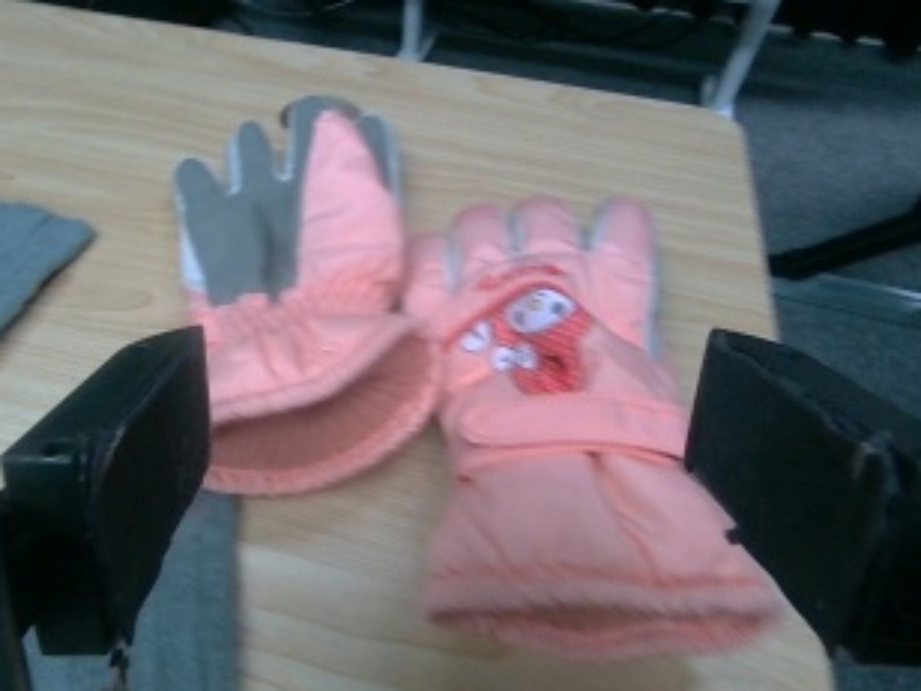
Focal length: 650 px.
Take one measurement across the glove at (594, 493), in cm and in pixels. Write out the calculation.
Real span ~ 16.1 cm
Endpoints: (576, 222), (606, 658)
Span in pixels = sqrt((606 - 576)**2 + (658 - 222)**2) = 437 px
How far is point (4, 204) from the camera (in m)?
0.319
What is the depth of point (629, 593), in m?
0.158
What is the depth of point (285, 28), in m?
1.715
